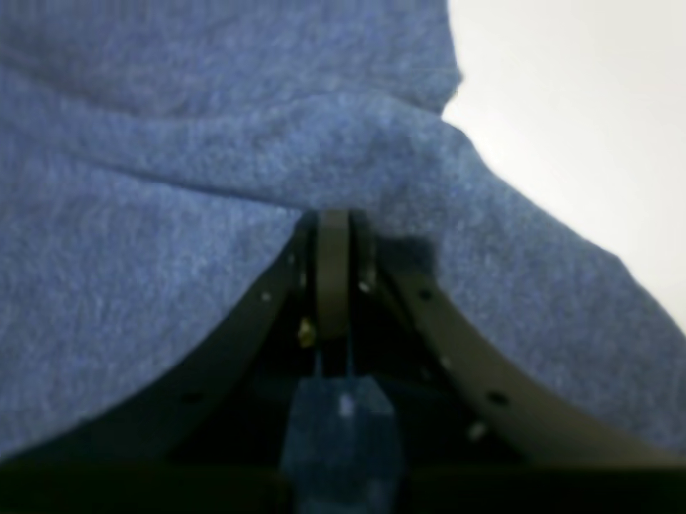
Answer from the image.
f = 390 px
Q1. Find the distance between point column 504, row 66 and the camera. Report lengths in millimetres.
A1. Around 106mm.

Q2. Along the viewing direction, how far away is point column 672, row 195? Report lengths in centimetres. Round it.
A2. Around 10cm.

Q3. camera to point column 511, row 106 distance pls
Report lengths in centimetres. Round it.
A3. Around 11cm.

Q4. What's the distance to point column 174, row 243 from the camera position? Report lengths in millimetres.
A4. Around 116mm.

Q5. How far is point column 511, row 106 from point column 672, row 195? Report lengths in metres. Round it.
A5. Around 0.05m.

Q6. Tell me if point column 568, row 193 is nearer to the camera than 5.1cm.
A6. No.

